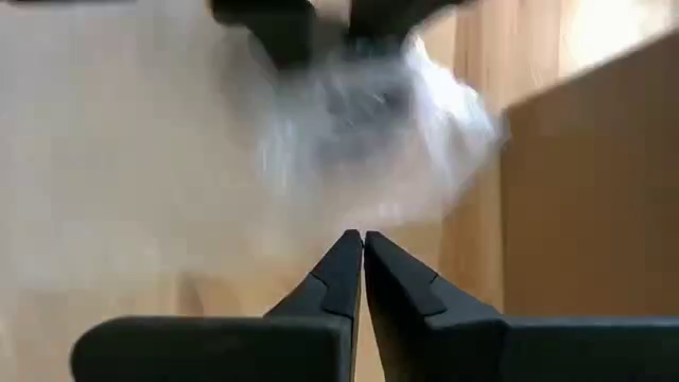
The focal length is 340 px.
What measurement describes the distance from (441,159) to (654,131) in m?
0.107

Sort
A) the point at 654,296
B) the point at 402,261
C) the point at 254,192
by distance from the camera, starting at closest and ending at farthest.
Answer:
the point at 402,261 → the point at 654,296 → the point at 254,192

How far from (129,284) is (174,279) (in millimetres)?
24

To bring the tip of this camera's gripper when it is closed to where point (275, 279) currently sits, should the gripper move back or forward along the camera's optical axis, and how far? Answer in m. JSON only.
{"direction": "forward", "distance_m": 0.103}

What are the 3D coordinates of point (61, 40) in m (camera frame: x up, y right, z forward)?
(0.087, -0.160, 0.196)

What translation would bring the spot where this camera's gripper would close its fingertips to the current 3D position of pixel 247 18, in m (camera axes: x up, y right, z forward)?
(0.077, -0.042, 0.006)

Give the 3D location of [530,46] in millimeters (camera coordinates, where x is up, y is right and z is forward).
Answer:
(109, 143, 255)

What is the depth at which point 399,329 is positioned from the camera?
0.069 m

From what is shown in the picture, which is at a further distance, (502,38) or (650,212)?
(502,38)

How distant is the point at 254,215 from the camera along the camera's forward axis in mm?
211

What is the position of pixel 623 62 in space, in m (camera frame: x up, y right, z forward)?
(0.063, 0.138, 0.165)

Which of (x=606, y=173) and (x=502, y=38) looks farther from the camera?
(x=502, y=38)

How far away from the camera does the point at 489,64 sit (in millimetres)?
247

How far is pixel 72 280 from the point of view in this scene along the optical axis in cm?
19.1

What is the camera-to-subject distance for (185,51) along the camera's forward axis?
0.681 feet

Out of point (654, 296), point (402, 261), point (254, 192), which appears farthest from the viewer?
point (254, 192)

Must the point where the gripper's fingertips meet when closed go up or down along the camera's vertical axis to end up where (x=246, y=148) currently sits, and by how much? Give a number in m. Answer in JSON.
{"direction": "up", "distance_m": 0.046}

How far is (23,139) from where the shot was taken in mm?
190

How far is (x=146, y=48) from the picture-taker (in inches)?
8.03

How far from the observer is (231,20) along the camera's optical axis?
117mm

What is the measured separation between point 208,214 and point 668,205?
0.227m

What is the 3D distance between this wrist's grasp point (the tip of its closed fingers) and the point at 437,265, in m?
0.139

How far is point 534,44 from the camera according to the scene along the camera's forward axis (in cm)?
25.6

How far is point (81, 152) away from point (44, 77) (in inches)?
1.83

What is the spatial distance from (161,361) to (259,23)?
11.3 centimetres

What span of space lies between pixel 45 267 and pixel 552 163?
296 mm
